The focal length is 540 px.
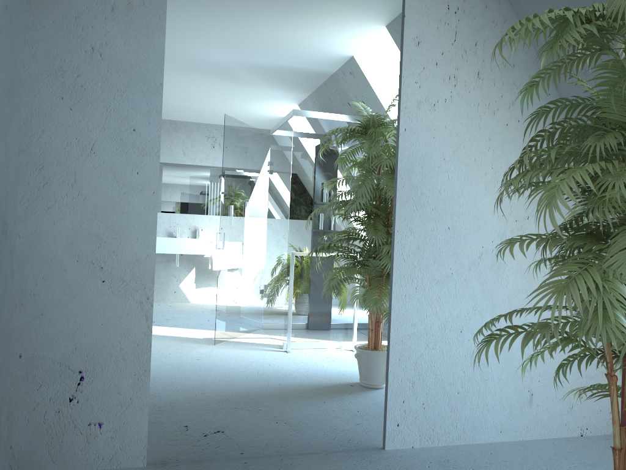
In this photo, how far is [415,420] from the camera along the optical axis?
2644mm

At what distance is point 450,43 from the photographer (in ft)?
8.77

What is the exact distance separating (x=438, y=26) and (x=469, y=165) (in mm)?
695

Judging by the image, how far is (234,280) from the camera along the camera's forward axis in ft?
7.92

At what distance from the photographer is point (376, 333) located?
2602 millimetres

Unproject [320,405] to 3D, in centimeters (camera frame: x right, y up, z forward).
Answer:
(4, -79, 253)

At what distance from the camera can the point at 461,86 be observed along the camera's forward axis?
269 centimetres

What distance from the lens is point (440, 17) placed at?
2655 mm

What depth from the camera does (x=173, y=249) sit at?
234 cm

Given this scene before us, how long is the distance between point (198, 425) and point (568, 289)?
5.46 ft

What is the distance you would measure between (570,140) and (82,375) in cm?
208

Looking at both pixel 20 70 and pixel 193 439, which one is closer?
pixel 20 70

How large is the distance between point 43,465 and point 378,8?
8.15ft

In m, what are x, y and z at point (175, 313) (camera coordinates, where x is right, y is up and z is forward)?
(-0.60, -0.34, 2.35)

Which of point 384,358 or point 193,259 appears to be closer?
point 193,259

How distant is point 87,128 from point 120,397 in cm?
112

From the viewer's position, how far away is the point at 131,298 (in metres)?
2.28

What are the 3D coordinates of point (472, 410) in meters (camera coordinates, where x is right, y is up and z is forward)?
(0.80, -0.88, 2.73)

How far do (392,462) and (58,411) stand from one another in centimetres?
145

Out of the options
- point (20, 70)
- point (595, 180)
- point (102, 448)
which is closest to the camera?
point (595, 180)

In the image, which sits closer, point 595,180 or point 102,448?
point 595,180

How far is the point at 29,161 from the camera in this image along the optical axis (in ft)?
7.12

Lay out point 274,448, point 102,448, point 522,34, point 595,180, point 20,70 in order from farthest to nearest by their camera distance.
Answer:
point 274,448 > point 102,448 > point 20,70 > point 595,180 > point 522,34
